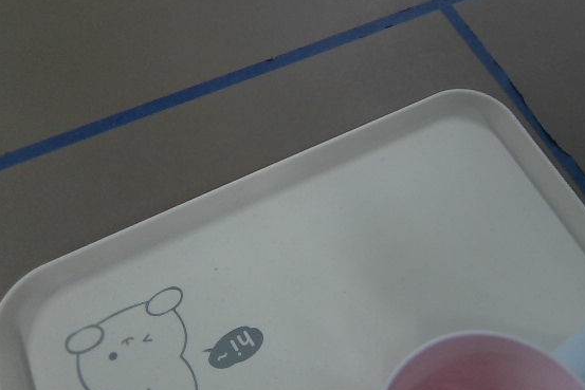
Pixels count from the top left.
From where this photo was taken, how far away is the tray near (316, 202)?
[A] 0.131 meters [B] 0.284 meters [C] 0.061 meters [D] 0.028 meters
[B]
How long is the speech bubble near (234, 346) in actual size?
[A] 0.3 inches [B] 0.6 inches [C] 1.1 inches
[C]
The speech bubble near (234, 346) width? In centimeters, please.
1.6 centimeters.
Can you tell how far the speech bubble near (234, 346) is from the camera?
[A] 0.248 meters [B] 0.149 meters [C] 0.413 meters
[A]
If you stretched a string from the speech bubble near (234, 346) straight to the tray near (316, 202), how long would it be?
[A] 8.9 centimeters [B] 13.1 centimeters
[A]
